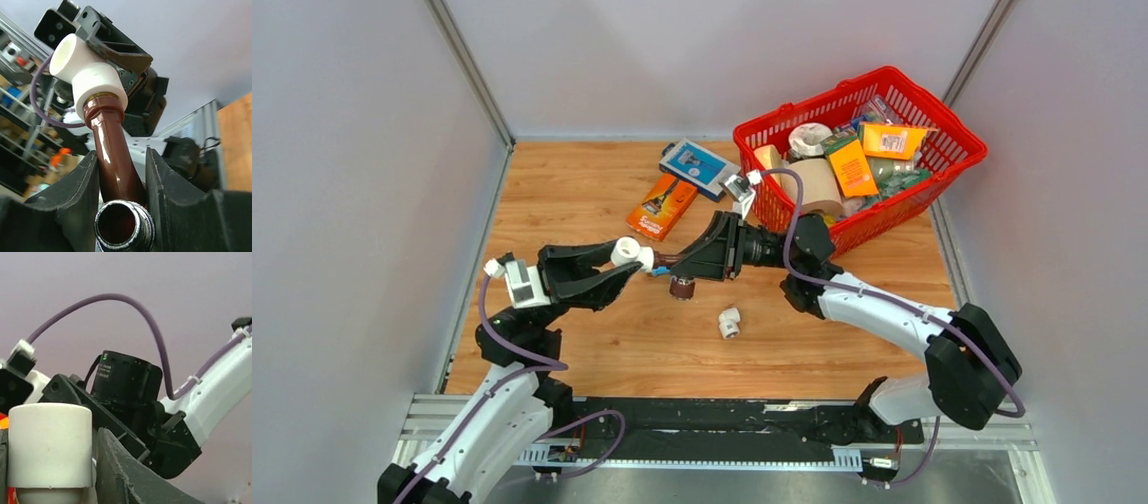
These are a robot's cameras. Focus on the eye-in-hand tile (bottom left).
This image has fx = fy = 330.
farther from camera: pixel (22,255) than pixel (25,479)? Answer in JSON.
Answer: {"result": true}
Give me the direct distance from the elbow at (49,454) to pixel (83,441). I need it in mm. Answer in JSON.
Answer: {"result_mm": 14}
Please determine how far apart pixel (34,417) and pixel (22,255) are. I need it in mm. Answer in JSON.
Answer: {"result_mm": 885}
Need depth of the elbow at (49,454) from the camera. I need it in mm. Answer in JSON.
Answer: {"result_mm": 115}
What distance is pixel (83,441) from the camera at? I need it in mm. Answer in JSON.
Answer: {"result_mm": 124}
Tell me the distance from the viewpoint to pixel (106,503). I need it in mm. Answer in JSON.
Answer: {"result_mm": 103}
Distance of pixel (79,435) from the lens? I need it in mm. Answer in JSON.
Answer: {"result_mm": 123}
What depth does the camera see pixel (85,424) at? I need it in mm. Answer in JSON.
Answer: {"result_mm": 127}
